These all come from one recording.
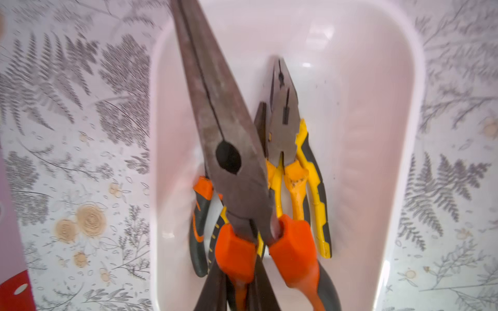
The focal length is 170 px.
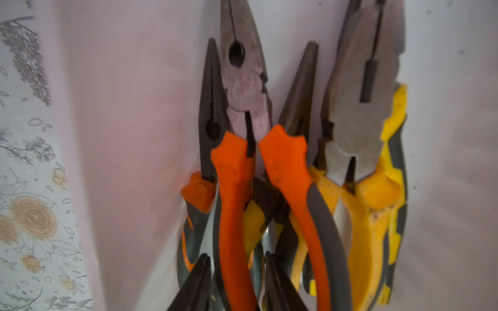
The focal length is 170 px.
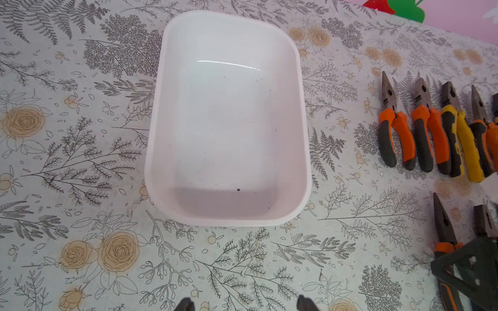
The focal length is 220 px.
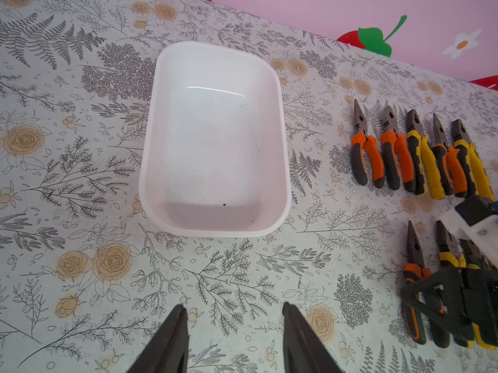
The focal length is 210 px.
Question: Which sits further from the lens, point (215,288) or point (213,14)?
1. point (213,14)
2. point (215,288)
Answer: 1

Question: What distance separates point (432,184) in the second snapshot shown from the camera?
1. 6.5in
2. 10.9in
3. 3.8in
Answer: 3

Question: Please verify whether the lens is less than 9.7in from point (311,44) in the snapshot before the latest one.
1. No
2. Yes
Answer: 1

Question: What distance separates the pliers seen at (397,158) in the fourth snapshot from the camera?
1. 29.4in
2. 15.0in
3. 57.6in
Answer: 2

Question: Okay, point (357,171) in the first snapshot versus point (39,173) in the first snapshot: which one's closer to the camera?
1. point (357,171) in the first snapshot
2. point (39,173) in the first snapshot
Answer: 1

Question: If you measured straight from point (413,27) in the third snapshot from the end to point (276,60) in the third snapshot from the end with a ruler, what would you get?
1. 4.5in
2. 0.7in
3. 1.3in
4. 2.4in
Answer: 4

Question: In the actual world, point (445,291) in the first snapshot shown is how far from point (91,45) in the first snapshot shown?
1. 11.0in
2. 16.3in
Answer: 2

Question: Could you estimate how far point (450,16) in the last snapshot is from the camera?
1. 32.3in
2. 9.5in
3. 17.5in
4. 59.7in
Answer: 3

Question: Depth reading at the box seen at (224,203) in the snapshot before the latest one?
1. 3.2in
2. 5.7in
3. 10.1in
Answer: 3

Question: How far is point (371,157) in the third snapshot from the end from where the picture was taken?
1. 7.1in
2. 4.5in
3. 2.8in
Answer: 3

